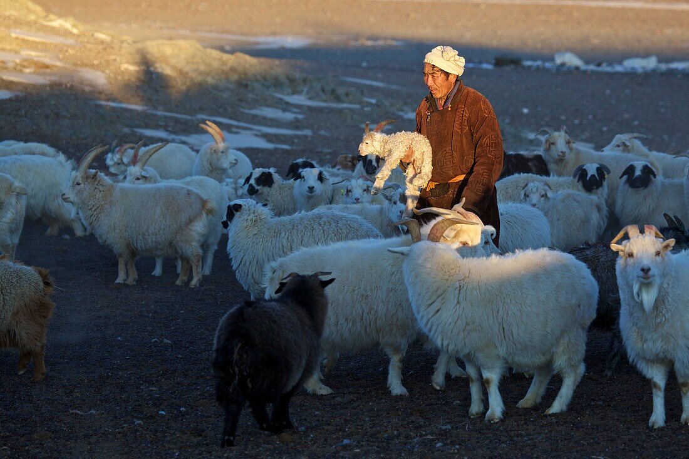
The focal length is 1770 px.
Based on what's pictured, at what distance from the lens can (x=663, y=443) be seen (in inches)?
387

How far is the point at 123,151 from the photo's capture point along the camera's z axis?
2744 centimetres

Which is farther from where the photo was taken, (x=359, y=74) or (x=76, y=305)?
(x=359, y=74)

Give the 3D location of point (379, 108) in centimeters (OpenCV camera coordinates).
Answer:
(96, -335, 4881)

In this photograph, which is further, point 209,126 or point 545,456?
point 209,126

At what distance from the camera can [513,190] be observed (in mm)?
21312

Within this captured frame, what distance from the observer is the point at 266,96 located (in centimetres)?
4812

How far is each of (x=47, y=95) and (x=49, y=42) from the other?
1097 centimetres

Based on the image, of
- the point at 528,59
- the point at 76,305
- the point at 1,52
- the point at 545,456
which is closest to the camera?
the point at 545,456

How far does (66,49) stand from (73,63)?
317 cm

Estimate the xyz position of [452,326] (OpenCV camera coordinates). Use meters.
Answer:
(0.66, 0.60, 10.85)

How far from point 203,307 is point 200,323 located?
1.15m

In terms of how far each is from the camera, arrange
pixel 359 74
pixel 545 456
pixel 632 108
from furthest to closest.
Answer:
pixel 359 74
pixel 632 108
pixel 545 456

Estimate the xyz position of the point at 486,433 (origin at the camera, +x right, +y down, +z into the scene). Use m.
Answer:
(0.83, 1.19, 10.34)

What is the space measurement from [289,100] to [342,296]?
36.7m

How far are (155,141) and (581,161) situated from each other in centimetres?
1177

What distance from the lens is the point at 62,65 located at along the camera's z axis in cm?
4359

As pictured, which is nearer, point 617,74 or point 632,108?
point 632,108

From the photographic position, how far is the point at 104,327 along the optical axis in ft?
52.2

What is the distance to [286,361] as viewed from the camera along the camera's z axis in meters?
9.91

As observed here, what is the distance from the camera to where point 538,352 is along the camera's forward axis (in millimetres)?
10742

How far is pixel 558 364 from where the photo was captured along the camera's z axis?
35.6 ft

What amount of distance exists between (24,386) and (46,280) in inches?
37.5
